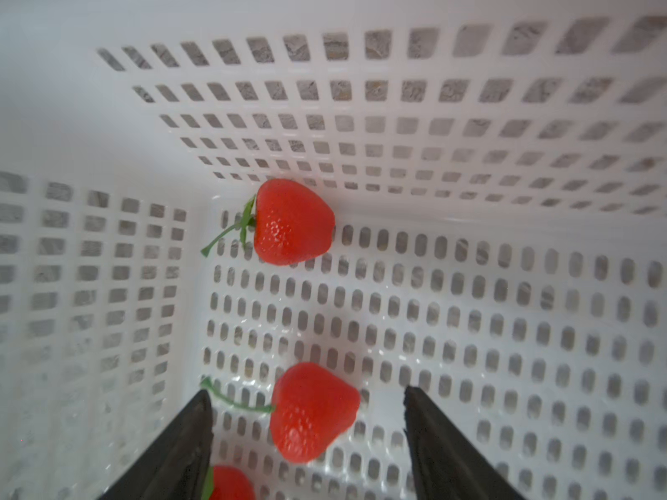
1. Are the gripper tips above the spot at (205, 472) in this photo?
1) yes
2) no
1
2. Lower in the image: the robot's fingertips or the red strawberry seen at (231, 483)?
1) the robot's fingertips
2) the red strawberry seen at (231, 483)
2
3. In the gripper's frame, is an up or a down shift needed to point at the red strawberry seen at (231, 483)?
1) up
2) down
2
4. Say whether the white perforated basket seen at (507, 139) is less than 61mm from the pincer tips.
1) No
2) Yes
1
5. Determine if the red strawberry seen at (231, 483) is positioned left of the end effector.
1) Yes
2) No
1
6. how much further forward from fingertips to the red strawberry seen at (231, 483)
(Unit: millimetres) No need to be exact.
22mm
